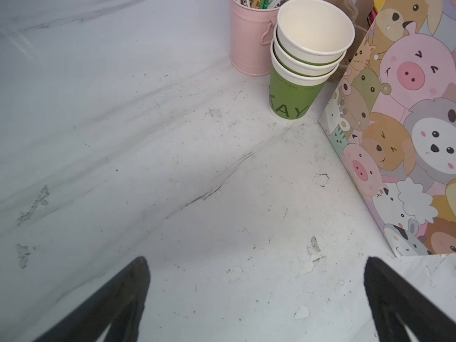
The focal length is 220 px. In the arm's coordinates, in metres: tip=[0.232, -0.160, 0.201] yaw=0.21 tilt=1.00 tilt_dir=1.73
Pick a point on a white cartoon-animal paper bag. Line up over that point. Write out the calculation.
White cartoon-animal paper bag: pixel (446, 119)
Going straight down, the gripper lands at: (242, 279)
Offset right in the image ≈ 0.159 m
Offset up in the image ≈ 0.103 m
Image right, in the arm's axes = (cos(yaw), sin(yaw)) = (cos(0.21), sin(0.21)) = (0.978, 0.208)
Image up, in the arm's axes = (-sin(yaw), cos(yaw)) = (-0.208, 0.978)
Move = offset right × image right + offset up × image up = 0.159 × (0.978, 0.208) + 0.103 × (-0.208, 0.978) = (0.134, 0.134) m
Target = tip + move = (0.232, -0.160) + (0.134, 0.134) = (0.366, -0.026) m
Length of the move = √(0.134² + 0.134²) = 0.190 m
Lined up already (within 0.02 m)? 0.190 ≥ 0.02, so no
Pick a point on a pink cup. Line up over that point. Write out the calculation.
Pink cup: pixel (253, 23)
Going straight down, the gripper lands at: (242, 279)
Offset right in the image ≈ 0.002 m
Offset up in the image ≈ 0.293 m
Image right, in the arm's axes = (cos(yaw), sin(yaw)) = (cos(0.21), sin(0.21)) = (0.978, 0.208)
Image up, in the arm's axes = (-sin(yaw), cos(yaw)) = (-0.208, 0.978)
Move = offset right × image right + offset up × image up = 0.002 × (0.978, 0.208) + 0.293 × (-0.208, 0.978) = (-0.059, 0.287) m
Target = tip + move = (0.232, -0.160) + (-0.059, 0.287) = (0.173, 0.127) m
Length of the move = √((-0.059)² + 0.287²) = 0.293 m
Lined up already (within 0.02 m)? 0.293 ≥ 0.02, so no
